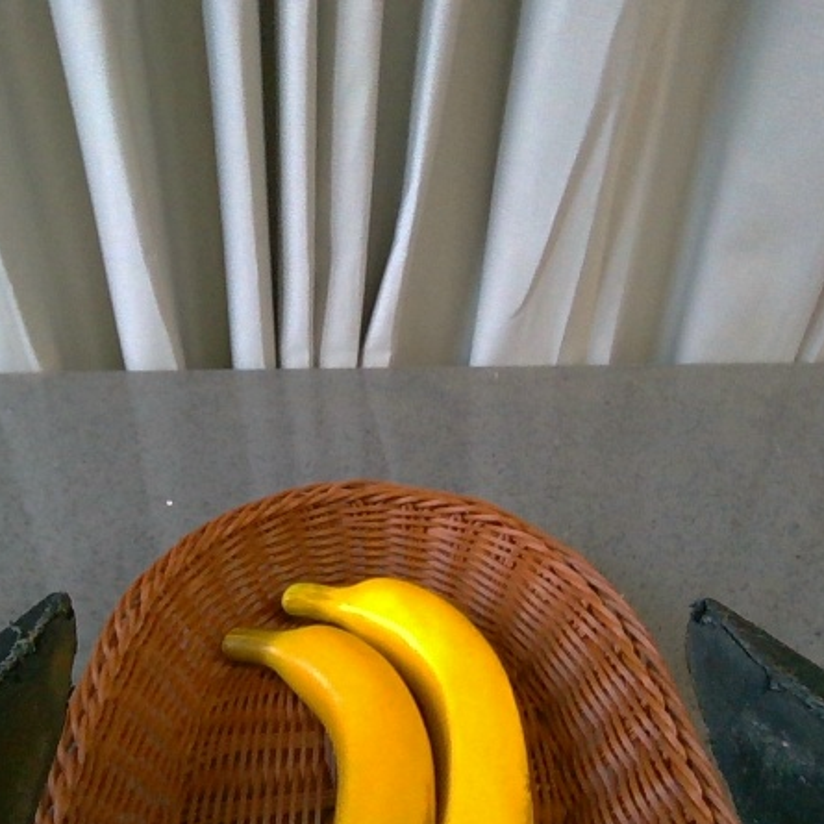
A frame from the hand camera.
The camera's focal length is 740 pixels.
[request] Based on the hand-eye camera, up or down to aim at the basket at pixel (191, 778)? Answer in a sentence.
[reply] As shown by the wrist cam, the gripper reaches the basket in aim by moving down.
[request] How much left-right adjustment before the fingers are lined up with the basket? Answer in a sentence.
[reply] Centering the tool tip on the basket calls for a sideways translation of 2.5 inches to the left.
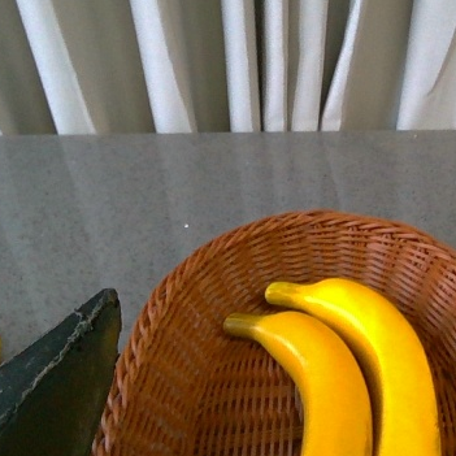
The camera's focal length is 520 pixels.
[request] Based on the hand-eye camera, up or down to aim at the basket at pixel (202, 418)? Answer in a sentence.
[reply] As shown by the wrist cam, the gripper reaches the basket in aim by moving down.
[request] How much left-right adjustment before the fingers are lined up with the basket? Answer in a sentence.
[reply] Centering the tool tip on the basket calls for a sideways translation of 2.5 inches to the left.
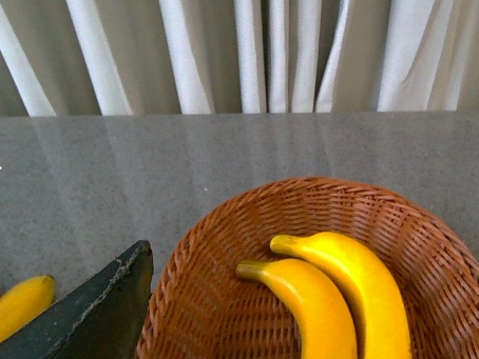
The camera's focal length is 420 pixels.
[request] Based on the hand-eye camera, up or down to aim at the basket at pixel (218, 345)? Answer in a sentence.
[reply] As shown by the wrist cam, the gripper reaches the basket in aim by moving down.
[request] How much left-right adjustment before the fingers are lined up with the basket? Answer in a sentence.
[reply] Centering the tool tip on the basket calls for a sideways translation of 2.5 inches to the left.
